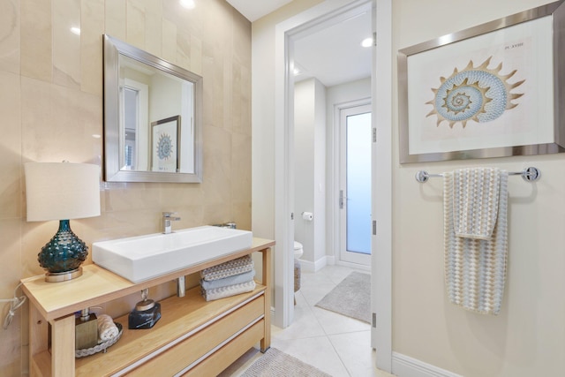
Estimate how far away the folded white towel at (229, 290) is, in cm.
156.2
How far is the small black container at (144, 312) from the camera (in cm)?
125.4
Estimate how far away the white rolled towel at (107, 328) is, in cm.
111.2
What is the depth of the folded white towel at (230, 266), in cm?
158.5
